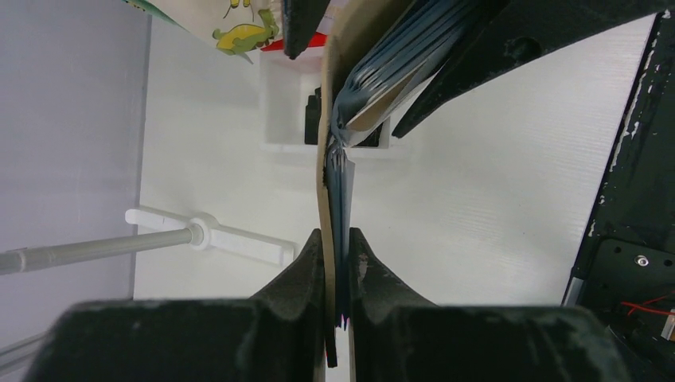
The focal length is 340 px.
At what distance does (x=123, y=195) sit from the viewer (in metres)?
0.66

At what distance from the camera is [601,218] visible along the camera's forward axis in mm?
349

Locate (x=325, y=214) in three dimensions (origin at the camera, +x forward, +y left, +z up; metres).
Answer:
(0.099, 0.005, -0.006)

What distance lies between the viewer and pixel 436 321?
3.3 cm

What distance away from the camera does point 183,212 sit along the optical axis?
1.992 ft

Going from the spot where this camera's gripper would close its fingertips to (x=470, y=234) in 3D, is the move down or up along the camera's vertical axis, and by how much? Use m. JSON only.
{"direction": "down", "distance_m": 0.031}

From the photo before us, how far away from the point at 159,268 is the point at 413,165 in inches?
20.47

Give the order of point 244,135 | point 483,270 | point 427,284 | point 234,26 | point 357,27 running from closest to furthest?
point 357,27 → point 234,26 → point 483,270 → point 427,284 → point 244,135

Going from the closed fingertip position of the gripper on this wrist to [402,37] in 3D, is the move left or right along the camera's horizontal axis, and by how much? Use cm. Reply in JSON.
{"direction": "right", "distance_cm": 1.9}

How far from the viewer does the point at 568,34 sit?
7.9cm

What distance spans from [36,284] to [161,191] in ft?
0.79

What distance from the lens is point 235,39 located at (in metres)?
0.31

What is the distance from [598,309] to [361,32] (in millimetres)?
396

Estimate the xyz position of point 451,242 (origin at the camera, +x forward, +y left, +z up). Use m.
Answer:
(0.416, -0.131, -0.061)

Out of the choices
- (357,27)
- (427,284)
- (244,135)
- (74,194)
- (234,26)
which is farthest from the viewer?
(74,194)

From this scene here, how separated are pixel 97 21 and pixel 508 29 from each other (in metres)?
0.68

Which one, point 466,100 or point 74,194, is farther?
point 74,194

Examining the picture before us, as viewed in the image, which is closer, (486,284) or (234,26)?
(234,26)

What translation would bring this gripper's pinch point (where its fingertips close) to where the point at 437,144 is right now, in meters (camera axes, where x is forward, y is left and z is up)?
(0.263, -0.115, 0.076)

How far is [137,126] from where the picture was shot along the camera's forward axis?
2.104ft

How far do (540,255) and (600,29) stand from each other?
360 millimetres

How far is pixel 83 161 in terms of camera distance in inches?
22.85

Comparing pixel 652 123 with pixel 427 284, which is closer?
pixel 652 123

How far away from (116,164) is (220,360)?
2.398 ft

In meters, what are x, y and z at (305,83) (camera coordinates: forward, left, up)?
(0.475, 0.052, 0.150)

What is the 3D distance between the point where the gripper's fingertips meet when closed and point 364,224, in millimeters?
315

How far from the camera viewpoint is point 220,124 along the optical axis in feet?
1.81
